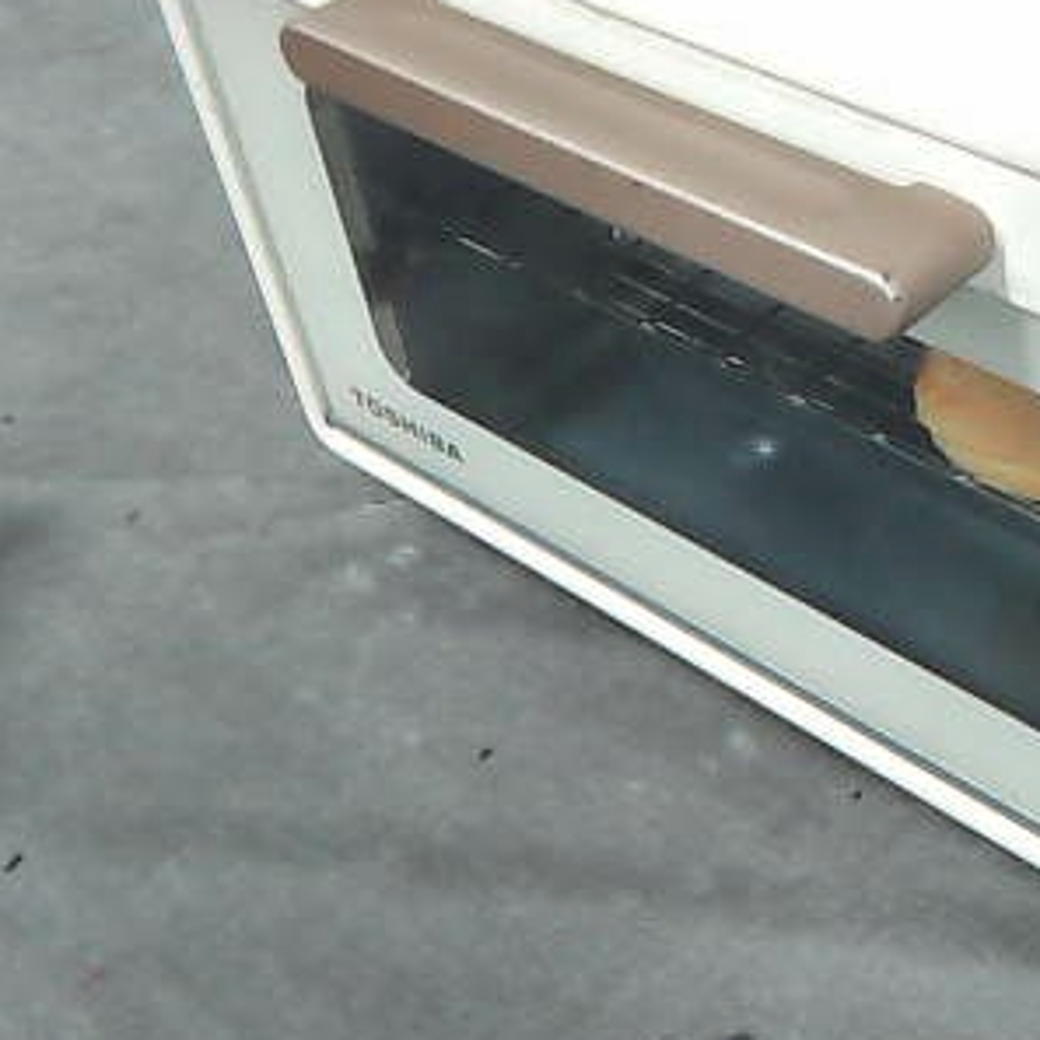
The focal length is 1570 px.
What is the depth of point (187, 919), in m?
0.39
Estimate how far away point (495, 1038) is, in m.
0.37
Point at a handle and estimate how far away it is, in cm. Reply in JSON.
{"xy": [863, 250], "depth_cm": 23.2}
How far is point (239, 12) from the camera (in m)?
0.34
